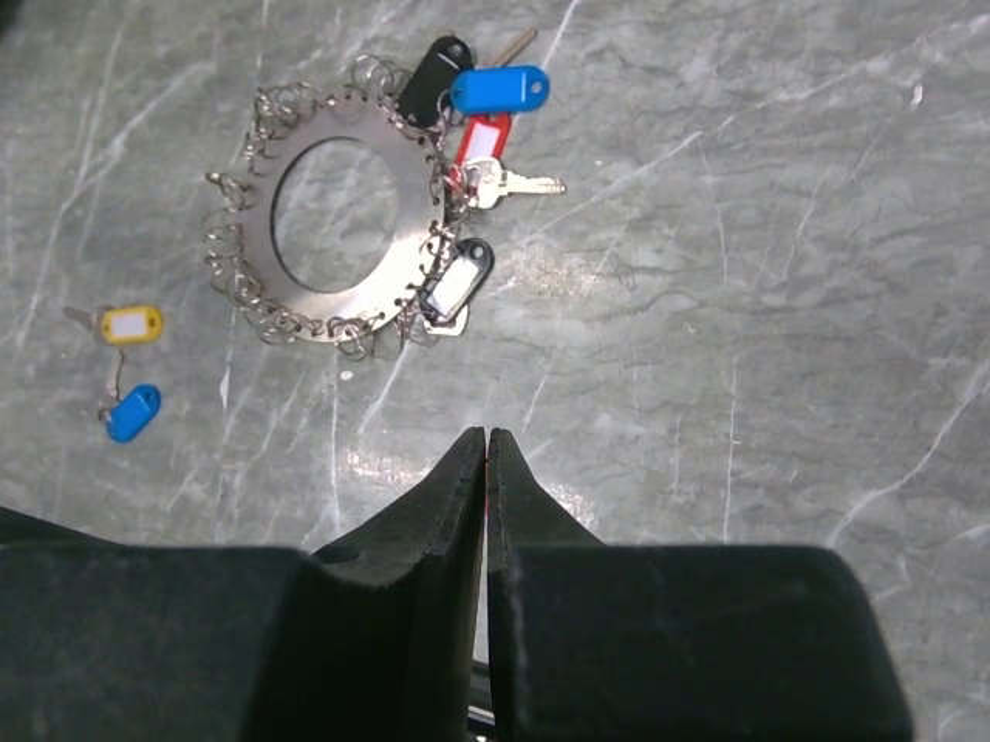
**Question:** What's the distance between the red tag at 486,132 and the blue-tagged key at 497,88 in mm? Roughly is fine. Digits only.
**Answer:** 21

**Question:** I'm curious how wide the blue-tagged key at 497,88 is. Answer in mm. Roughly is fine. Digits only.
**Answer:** 21

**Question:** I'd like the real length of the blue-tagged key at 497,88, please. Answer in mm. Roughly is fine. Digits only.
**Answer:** 51

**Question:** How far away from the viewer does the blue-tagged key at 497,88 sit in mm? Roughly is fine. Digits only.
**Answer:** 297

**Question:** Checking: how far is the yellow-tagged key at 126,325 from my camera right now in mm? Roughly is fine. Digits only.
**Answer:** 389

